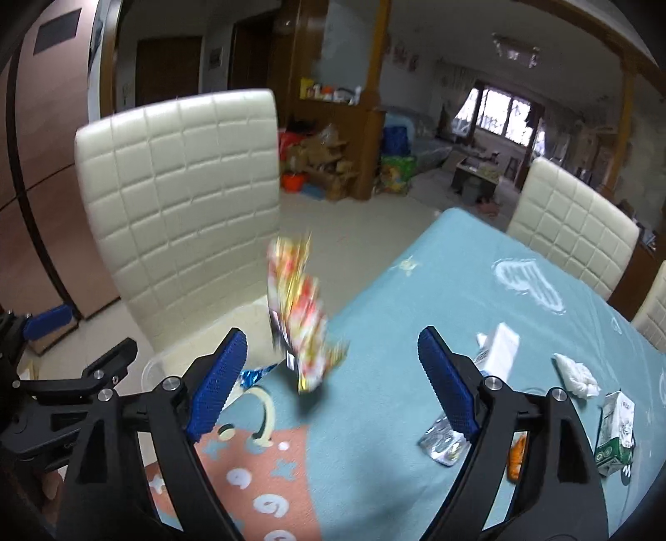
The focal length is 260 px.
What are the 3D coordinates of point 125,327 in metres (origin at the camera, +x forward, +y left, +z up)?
(0.963, 1.050, -0.304)

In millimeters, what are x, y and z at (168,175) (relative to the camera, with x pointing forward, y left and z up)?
(345, 272, 153)

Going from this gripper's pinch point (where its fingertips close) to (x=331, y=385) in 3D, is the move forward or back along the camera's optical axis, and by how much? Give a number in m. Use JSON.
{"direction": "forward", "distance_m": 0.065}

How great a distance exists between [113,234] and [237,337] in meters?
0.373

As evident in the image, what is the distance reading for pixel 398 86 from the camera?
3343mm

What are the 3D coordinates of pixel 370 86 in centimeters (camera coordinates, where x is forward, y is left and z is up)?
(174.6, -31.5, 150.8)

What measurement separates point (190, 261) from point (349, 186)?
200.8 cm

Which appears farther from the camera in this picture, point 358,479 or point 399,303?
point 399,303

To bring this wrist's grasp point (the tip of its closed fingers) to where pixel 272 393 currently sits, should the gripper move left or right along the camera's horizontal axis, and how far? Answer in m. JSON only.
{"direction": "left", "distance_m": 0.049}

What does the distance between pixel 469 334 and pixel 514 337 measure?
0.053 metres

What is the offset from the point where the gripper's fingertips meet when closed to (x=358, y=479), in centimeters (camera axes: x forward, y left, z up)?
(0.4, -1.7, -11.2)

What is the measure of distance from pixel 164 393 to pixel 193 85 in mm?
4327

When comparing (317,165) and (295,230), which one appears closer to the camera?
(295,230)

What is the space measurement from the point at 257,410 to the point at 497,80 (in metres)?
6.142

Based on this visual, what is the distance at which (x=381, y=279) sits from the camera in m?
0.314

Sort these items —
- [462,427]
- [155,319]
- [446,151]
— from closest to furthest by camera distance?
[462,427]
[155,319]
[446,151]

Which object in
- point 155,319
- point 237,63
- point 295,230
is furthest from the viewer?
point 237,63

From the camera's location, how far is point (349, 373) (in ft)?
0.676

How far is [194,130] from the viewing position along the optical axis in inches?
13.58

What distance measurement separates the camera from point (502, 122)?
388.1 cm

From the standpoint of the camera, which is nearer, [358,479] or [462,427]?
[462,427]

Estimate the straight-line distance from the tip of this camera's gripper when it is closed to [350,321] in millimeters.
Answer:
128

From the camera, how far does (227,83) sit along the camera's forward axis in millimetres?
2512

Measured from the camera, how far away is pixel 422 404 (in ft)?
0.608

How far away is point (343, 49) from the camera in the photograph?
1822 mm

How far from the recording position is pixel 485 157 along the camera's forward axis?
12.382ft

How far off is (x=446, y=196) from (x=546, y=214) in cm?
258.0
